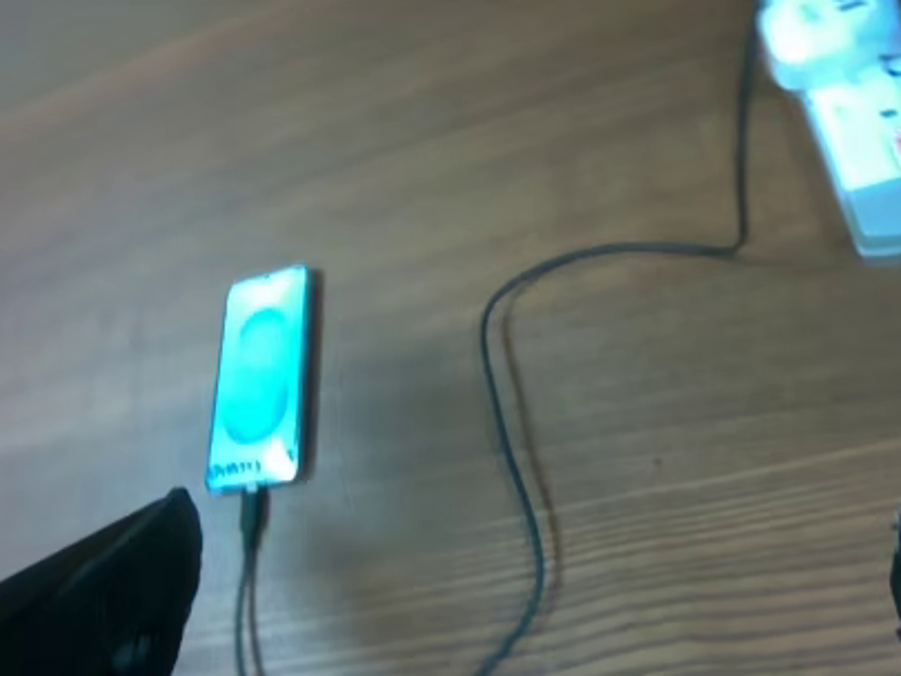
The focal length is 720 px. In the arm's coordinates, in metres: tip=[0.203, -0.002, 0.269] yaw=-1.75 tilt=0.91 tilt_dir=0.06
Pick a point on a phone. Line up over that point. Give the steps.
Phone: at (261, 374)
Spot straight below the gripper: (728, 595)
Offset right in the picture ≈ -0.284 m
Offset up in the picture ≈ 0.132 m
Picture right, in the arm's axes = (cos(yaw), sin(yaw)) = (cos(-1.75), sin(-1.75)) = (-0.178, -0.984)
Picture up, in the arm's axes = (-sin(yaw), cos(yaw)) = (0.984, -0.178)
Move = offset right × picture right + offset up × picture up = -0.284 × (-0.178, -0.984) + 0.132 × (0.984, -0.178) = (0.180, 0.256) m
Target = tip + move = (0.203, -0.002) + (0.180, 0.256) = (0.383, 0.254) m
Distance to move = √(0.180² + 0.256²) = 0.313 m
Lined up to begin with (within 0.02 m)? 0.313 ≥ 0.02, so no
